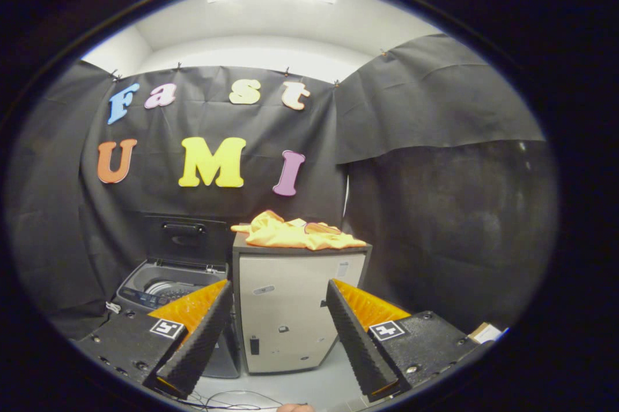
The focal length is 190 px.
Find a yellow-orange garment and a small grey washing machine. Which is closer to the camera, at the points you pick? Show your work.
Yellow-orange garment: pixel (272, 233), depth ≈ 45.6 cm
Small grey washing machine: pixel (185, 264), depth ≈ 69.9 cm
Compare the depths: 45.6 < 69.9
Closer: yellow-orange garment
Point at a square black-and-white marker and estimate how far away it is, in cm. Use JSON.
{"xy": [386, 330], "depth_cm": 6.7}
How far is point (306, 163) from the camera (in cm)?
109.0
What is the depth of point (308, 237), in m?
0.477
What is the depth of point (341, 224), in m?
1.136
